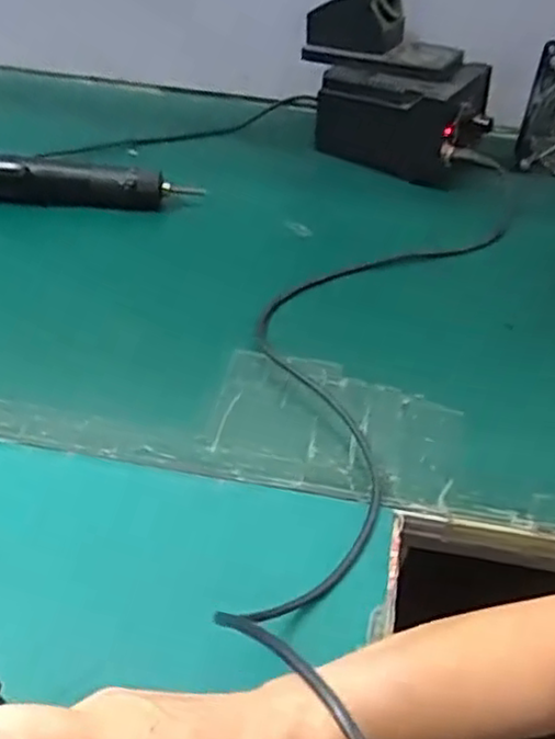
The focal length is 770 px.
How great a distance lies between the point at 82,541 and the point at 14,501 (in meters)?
0.049

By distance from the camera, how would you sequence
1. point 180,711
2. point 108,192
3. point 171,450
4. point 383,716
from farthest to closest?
point 108,192 > point 171,450 > point 383,716 > point 180,711

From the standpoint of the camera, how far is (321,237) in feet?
2.738

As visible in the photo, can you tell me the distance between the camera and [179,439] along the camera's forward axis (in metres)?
0.500

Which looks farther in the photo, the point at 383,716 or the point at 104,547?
the point at 104,547

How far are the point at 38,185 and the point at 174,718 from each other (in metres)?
0.565

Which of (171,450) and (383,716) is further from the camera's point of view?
(171,450)

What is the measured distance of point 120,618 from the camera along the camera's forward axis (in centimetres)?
43.7

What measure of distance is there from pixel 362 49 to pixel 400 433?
0.442 metres

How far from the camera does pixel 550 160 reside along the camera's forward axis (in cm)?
79.9

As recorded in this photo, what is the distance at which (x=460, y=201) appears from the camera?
0.788m

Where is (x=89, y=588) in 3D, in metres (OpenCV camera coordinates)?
(-0.110, 0.128, 0.436)

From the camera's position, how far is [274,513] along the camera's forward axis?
1.512 ft

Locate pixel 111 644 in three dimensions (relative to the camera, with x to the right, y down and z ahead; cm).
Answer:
(-9.7, 16.0, 43.4)

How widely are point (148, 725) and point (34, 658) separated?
19.6cm

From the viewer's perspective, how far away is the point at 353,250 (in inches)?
33.12

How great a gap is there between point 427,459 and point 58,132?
1.760 feet

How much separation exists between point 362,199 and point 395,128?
73 mm

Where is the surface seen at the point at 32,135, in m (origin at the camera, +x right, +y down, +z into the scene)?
(-0.254, -0.241, 0.806)

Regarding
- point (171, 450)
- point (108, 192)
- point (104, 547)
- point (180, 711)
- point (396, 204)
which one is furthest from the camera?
point (396, 204)

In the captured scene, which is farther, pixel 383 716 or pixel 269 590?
pixel 269 590

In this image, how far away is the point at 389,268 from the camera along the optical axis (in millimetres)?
677

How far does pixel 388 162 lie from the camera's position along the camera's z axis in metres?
0.815
